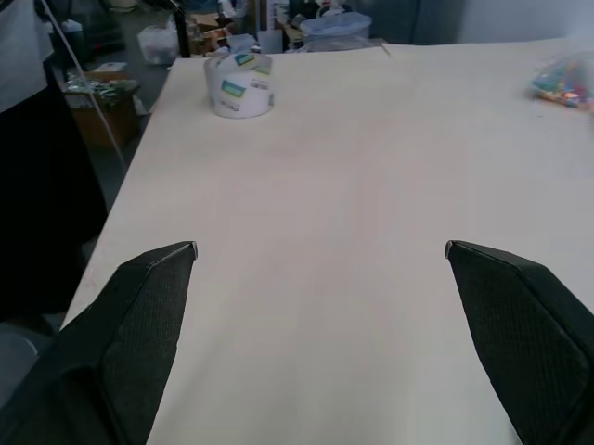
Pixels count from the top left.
The physical width of the roll located at [238, 78] comes out to 80mm.
